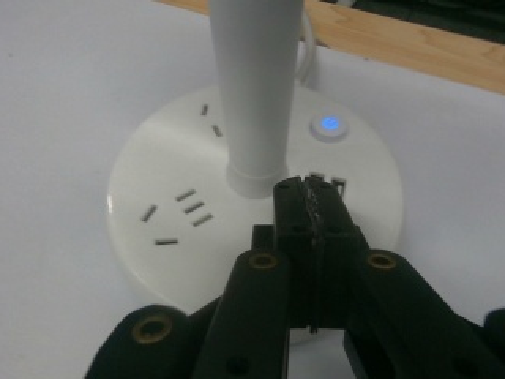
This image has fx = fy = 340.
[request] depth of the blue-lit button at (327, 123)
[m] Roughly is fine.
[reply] Maybe 0.15 metres.
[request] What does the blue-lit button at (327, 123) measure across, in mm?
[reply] I'd put it at 15 millimetres.
